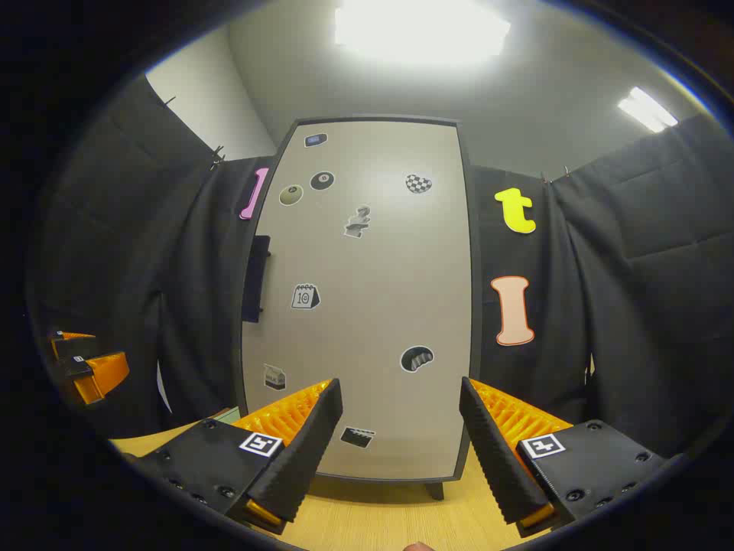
How far from the camera would you say the sticker-covered cabinet located at (x=370, y=305) is, in m? Answer in JSON.
Answer:
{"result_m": 0.342}
I want to know how far point (x=539, y=318) is from the camera. (in m) Answer in JSON.
Answer:
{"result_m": 0.736}
If I drew a straight line from the sticker-covered cabinet located at (x=370, y=305) to point (x=438, y=232), how long would it be, in m? Answer in JSON.
Answer:
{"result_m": 0.160}
How far off is point (x=419, y=262) from whoever took this picture, in m? Answer in JSON.
Answer:
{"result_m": 0.345}
